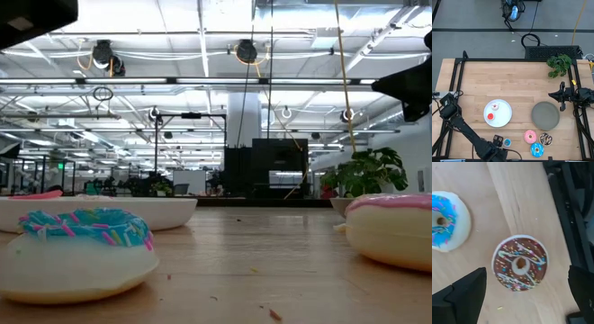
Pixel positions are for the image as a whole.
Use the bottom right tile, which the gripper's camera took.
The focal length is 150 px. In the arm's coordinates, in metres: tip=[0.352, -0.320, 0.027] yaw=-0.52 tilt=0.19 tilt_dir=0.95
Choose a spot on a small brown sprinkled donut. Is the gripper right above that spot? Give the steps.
Small brown sprinkled donut: at (520, 263)
Spot straight below the gripper: (524, 266)
Error right in the image ≈ -0.004 m
Error up in the image ≈ 0.002 m
Image right, in the arm's axes = (cos(yaw), sin(yaw)) = (cos(-0.52), sin(-0.52)) = (0.868, -0.497)
Image up, in the arm's axes = (-sin(yaw), cos(yaw)) = (0.497, 0.868)
Move = error right * image right + error up * image up = -0.004 * (0.868, -0.497) + 0.002 * (0.497, 0.868) = (-0.002, 0.004) m
New position = tip + move = (0.352, -0.320) + (-0.002, 0.004) = (0.350, -0.316) m
Distance to move = sqrt((-0.002)^2 + 0.004^2) = 0.004 m
Lined up (within 0.02 m)? 0.004 < 0.02, so yes
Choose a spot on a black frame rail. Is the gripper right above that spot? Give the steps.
Black frame rail: at (572, 220)
Spot straight below the gripper: (524, 266)
Error right in the image ≈ 0.044 m
Error up in the image ≈ 0.037 m
Image right, in the arm's axes = (cos(yaw), sin(yaw)) = (cos(-0.52), sin(-0.52)) = (0.868, -0.497)
Image up, in the arm's axes = (-sin(yaw), cos(yaw)) = (0.497, 0.868)
Move = error right * image right + error up * image up = 0.044 * (0.868, -0.497) + 0.037 * (0.497, 0.868) = (0.057, 0.010) m
New position = tip + move = (0.352, -0.320) + (0.057, 0.010) = (0.409, -0.310) m
Distance to move = sqrt(0.057^2 + 0.010^2) = 0.058 m
Lined up (within 0.02 m)? 0.058 >= 0.02, so no
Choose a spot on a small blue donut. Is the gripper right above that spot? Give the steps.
Small blue donut: at (435, 220)
Spot straight below the gripper: (524, 266)
Error right in the image ≈ -0.076 m
Error up in the image ≈ 0.037 m
Image right, in the arm's axes = (cos(yaw), sin(yaw)) = (cos(-0.52), sin(-0.52)) = (0.868, -0.497)
Image up, in the arm's axes = (-sin(yaw), cos(yaw)) = (0.497, 0.868)
Move = error right * image right + error up * image up = -0.076 * (0.868, -0.497) + 0.037 * (0.497, 0.868) = (-0.048, 0.070) m
New position = tip + move = (0.352, -0.320) + (-0.048, 0.070) = (0.304, -0.250) m
Distance to move = sqrt((-0.048)^2 + 0.070^2) = 0.085 m
Lined up (within 0.02 m)? 0.085 >= 0.02, so no
